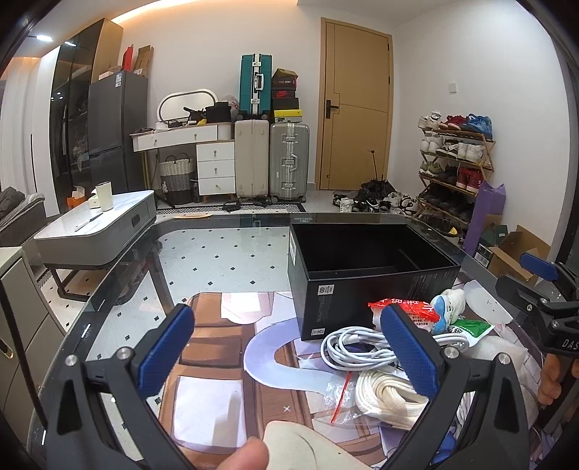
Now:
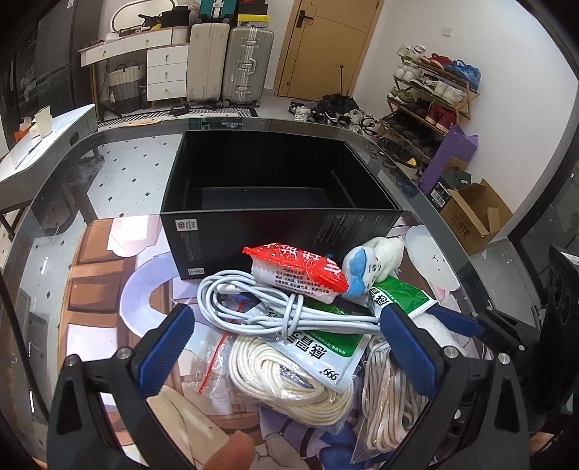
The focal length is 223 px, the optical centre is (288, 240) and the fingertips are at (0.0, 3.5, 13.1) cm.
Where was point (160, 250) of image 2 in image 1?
[276, 319]
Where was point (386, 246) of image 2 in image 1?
[453, 294]
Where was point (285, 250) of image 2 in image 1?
[392, 302]
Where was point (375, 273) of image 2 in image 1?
[450, 312]
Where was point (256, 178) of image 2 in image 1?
[346, 263]
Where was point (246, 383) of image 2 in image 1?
[371, 407]
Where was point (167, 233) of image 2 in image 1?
[306, 298]
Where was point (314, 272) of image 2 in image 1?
[417, 311]
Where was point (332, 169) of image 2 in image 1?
[399, 248]
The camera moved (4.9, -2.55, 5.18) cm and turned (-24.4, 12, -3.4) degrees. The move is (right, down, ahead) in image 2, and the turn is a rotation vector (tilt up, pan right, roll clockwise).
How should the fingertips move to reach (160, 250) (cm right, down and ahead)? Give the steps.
In image 1: (276, 319)
Lens distortion: too large to triangulate
Depth ≈ 16.6 cm
Right of the camera ≈ -10.8 cm
Down from the camera ≈ 0.9 cm
From the fingertips = (right, down, depth) - fingertips = (-10.8, 0.9, 16.6) - (0.0, 3.5, 13.1) = (-10.8, -2.6, 3.5) cm
Between the fingers? no
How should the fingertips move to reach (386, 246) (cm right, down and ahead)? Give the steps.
In image 1: (453, 294)
Lens distortion: too large to triangulate
Depth ≈ 17.4 cm
Right of the camera ≈ 8.2 cm
Down from the camera ≈ 0.5 cm
From the fingertips = (right, down, depth) - fingertips = (8.2, 0.5, 17.4) - (0.0, 3.5, 13.1) = (8.2, -3.0, 4.3) cm
Between the fingers? no
